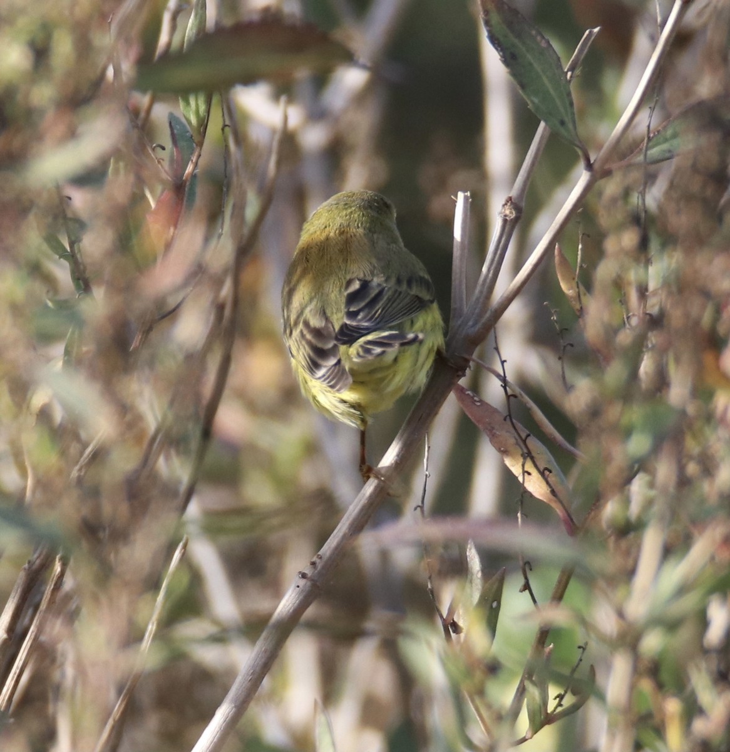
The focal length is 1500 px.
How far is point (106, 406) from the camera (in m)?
0.340
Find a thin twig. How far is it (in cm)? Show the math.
Location: (511, 220)
Edge pixels: (456, 353), (591, 29)
Size in the image = √((591 - 456)² + (353 - 29)²) = 351 px
Actual size ≈ 11.6 cm
Distance from the camera = focal length · actual size / size in the image = 1500 · 11.6 / 351 = 49.6 cm
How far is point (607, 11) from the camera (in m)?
0.650
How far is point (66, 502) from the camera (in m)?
0.346
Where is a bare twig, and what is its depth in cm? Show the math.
Location: (537, 650)
Edge pixels: (505, 731), (570, 565)
Size in the image = √((570 - 505)² + (731 - 565)²) = 178 px
Actual size ≈ 4.8 cm
Distance from the camera = focal length · actual size / size in the image = 1500 · 4.8 / 178 = 40.4 cm
